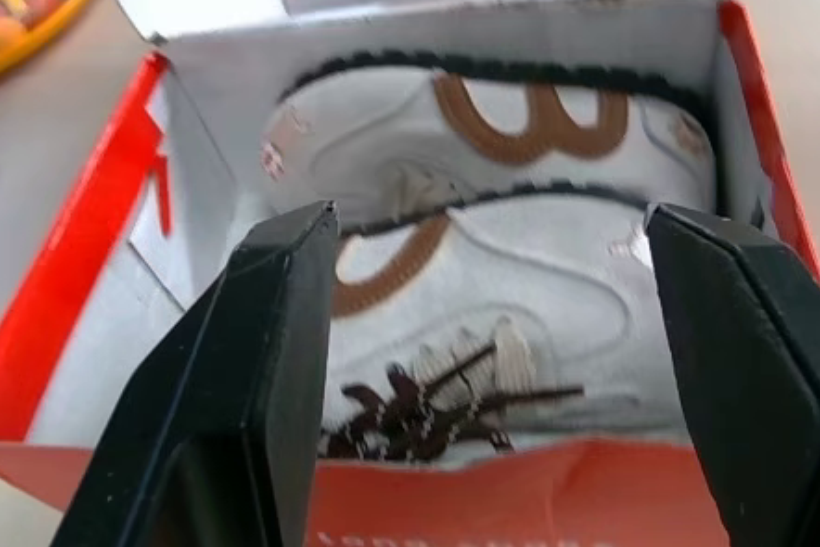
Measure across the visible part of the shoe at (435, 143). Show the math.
True span ≈ 14.4 cm
Endpoints: (261, 151), (704, 132)
Span in the image = √((704 − 261)² + (151 − 132)²) = 443 px
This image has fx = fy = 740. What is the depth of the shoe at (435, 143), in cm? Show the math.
Depth = focal length × true span / span in the image = 740 × 14.4 / 443 = 24.1 cm
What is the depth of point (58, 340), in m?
0.191
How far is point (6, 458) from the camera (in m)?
0.164
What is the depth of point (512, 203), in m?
0.206
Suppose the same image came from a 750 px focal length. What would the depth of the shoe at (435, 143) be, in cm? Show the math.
Depth = focal length × true span / span in the image = 750 × 14.4 / 443 = 24.4 cm
